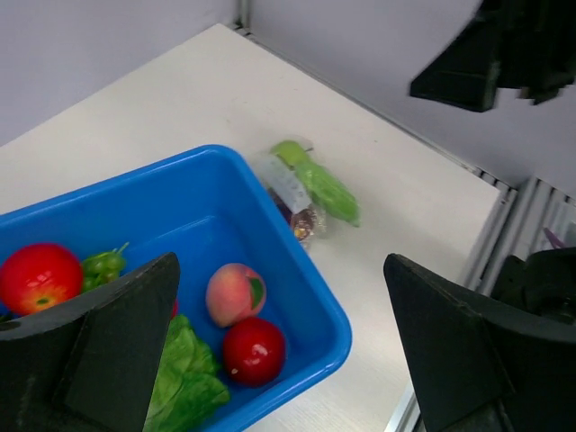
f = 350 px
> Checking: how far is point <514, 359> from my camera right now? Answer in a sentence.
The camera is separated from point <514, 359> by 6.8cm.
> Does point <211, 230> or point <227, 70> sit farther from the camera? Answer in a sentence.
Out of point <211, 230> and point <227, 70>, the one further from the camera is point <227, 70>.
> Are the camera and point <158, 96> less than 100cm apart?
yes
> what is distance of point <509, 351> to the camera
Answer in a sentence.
The camera depth at point <509, 351> is 7.0cm.
